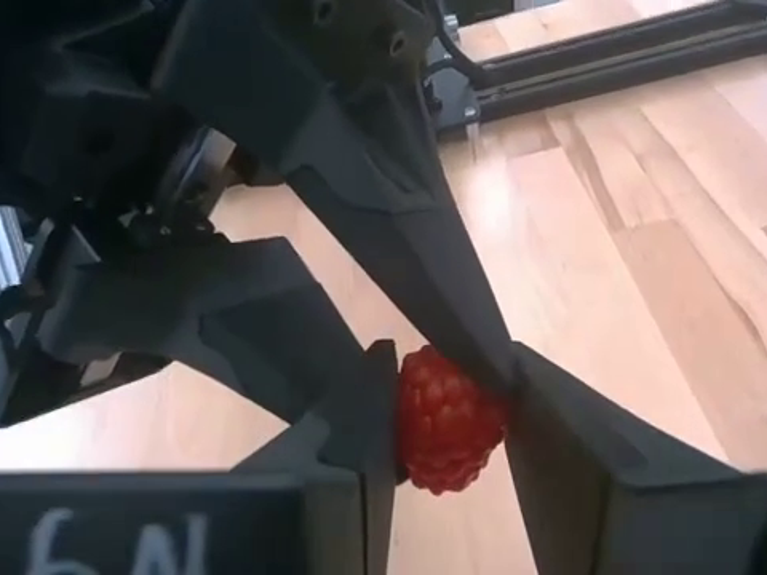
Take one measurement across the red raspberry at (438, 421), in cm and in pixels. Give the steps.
Physical size: about 2.1 cm
Opposite edges: (403, 471), (470, 377)
Size in the image = sqrt((470 - 403)^2 + (471 - 377)^2) = 115 px
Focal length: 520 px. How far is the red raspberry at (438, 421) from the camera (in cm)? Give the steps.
Depth = focal length * physical size / size in the image = 520 * 2.1 / 115 = 9.5 cm
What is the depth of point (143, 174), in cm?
11.6
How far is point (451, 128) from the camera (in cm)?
45.5
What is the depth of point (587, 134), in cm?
43.5
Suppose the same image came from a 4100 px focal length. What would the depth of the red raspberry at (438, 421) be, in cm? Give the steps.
Depth = focal length * physical size / size in the image = 4100 * 2.1 / 115 = 74.9 cm
